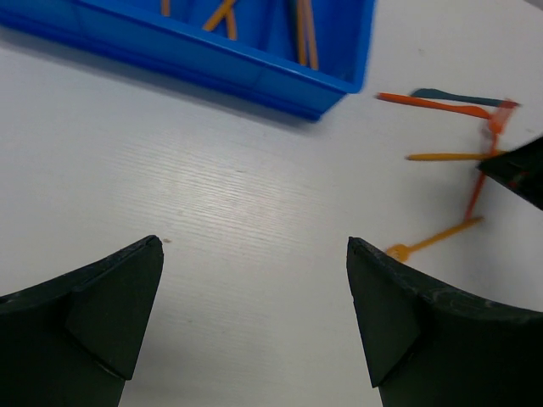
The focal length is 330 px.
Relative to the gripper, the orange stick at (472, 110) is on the right.
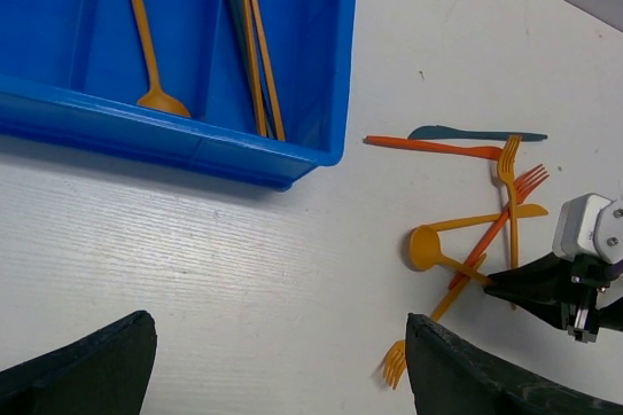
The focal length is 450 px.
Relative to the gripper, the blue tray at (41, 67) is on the left.
